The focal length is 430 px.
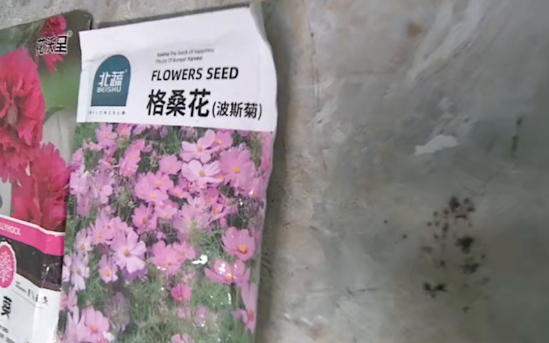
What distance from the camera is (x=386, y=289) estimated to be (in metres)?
0.134

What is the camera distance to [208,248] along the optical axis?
16.0 centimetres

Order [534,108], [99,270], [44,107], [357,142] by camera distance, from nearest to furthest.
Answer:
1. [534,108]
2. [357,142]
3. [99,270]
4. [44,107]

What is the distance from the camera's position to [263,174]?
0.487ft

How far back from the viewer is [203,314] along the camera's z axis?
161mm

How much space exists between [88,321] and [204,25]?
0.426 feet

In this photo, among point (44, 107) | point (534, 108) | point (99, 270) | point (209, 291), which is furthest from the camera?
point (44, 107)

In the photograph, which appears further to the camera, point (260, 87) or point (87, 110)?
point (87, 110)

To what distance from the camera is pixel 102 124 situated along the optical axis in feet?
0.616

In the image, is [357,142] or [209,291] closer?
[357,142]

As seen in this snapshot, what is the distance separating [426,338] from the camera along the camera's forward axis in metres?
0.129

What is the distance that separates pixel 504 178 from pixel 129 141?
13.5 cm

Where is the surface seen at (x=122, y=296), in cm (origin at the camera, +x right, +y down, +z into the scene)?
(-6.4, 4.9, 17.6)

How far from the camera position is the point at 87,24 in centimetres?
20.4

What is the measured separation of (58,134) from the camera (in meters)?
0.207

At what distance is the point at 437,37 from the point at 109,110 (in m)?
0.134

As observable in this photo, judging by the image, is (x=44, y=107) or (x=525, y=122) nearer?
(x=525, y=122)

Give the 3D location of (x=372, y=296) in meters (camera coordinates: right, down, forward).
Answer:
(0.028, 0.035, 0.136)

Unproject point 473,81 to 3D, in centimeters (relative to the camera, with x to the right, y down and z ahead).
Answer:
(5.4, -2.4, 12.6)

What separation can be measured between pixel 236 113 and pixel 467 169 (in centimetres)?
7.5

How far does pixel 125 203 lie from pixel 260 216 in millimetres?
65

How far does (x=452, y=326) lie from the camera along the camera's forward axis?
12.6cm

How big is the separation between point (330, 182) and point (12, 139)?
188 millimetres
